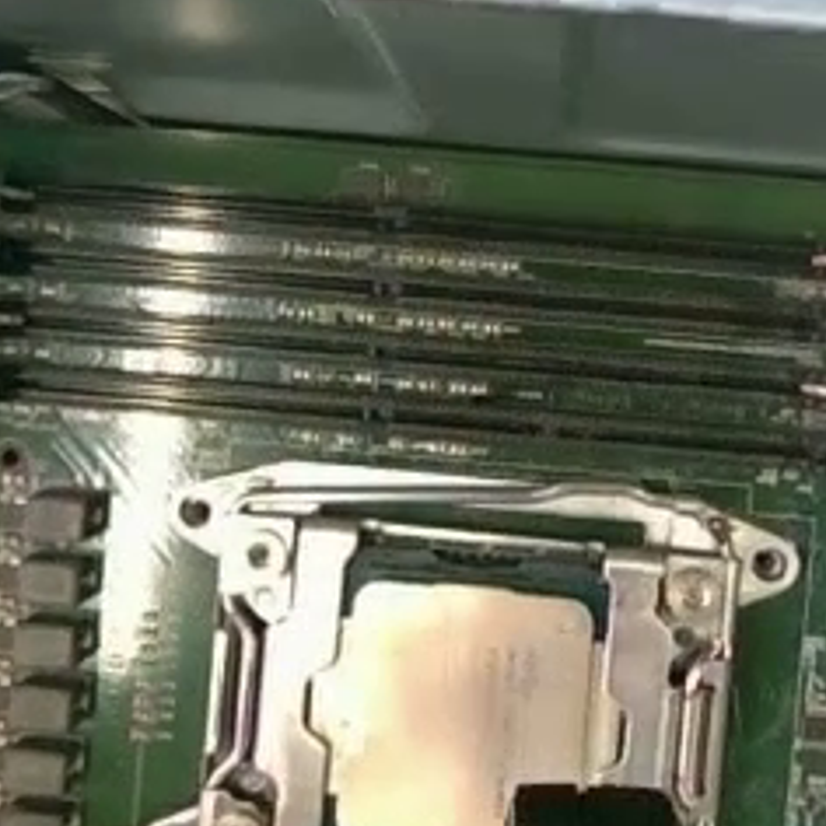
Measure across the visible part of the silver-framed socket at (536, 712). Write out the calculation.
True size ≈ 8.4 cm
Endpoints: (212, 688), (725, 726)
Apparent size = √((725 − 212)² + (726 − 688)²) = 514 px
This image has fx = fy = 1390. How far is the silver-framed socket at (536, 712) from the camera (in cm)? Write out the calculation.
Depth = focal length × true size ÷ apparent size = 1390 × 8.4 ÷ 514 = 22.7 cm
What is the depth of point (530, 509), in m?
0.228
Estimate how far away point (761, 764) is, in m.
0.229
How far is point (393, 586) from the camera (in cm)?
22.3
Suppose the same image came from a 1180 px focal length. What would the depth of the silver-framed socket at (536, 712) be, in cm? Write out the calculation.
Depth = focal length × true size ÷ apparent size = 1180 × 8.4 ÷ 514 = 19.3 cm
